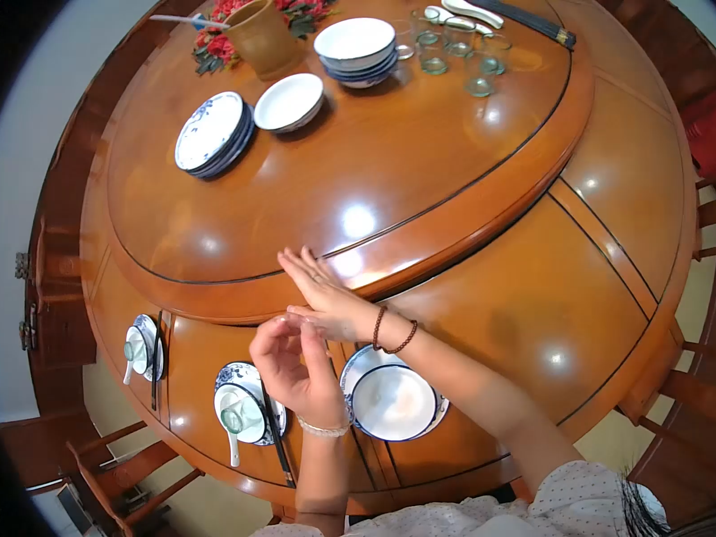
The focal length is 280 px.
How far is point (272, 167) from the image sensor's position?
0.412m

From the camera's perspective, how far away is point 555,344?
0.323m

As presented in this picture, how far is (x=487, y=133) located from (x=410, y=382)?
0.375 metres

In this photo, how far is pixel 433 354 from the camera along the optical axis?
0.823 ft

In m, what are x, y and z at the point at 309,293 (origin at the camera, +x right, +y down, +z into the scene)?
(-0.051, 0.026, 0.286)

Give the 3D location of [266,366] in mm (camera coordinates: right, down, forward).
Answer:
(-69, 70, 185)

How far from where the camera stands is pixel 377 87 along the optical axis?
0.373 metres

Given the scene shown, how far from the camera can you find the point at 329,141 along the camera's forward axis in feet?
1.275

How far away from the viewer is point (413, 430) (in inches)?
12.86

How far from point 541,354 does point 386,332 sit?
25.7 cm

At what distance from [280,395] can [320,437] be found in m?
0.069

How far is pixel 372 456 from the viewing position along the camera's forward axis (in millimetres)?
377

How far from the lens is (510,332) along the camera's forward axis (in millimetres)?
346

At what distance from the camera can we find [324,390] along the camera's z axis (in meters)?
0.197

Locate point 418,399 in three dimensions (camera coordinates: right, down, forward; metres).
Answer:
(0.082, 0.187, 0.353)
